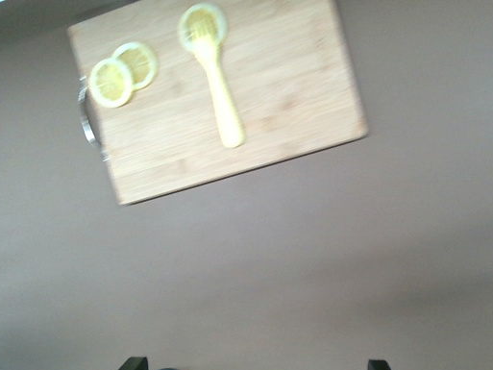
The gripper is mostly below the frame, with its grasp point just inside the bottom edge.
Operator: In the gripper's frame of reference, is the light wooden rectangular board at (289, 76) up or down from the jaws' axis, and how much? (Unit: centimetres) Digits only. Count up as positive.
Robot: 21.7
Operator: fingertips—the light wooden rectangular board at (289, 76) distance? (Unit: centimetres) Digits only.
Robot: 39.0
